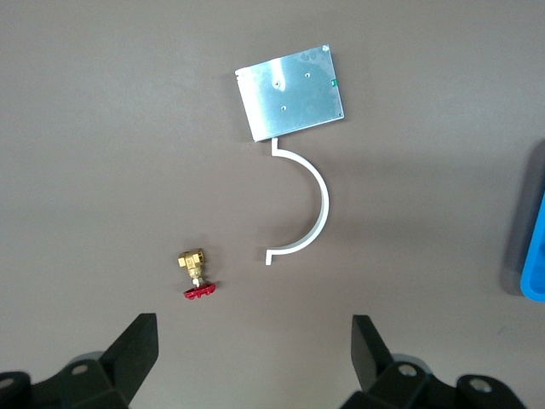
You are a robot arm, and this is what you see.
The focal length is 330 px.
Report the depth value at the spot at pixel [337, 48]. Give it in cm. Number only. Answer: 47.1
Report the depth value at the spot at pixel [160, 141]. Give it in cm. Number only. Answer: 50.3
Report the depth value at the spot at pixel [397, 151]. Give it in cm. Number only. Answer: 50.5
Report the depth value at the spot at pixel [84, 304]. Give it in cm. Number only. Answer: 56.7
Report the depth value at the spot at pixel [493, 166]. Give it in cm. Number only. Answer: 51.0
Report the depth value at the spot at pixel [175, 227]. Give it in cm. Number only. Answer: 53.5
